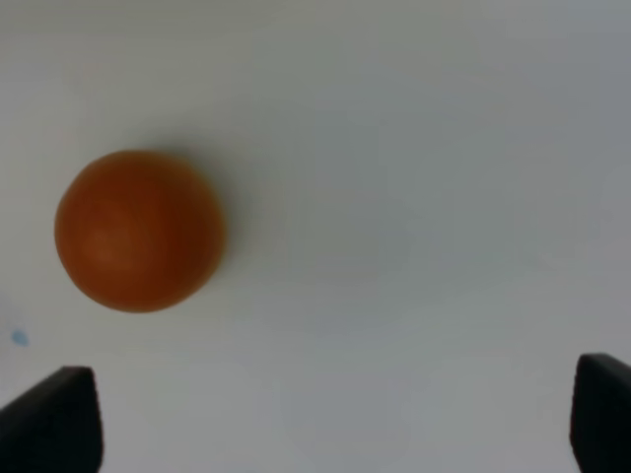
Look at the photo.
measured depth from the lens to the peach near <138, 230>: 225 mm
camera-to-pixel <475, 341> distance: 280 mm
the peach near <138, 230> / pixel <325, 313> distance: 98 mm
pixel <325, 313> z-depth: 280 mm
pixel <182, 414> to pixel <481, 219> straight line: 168 mm
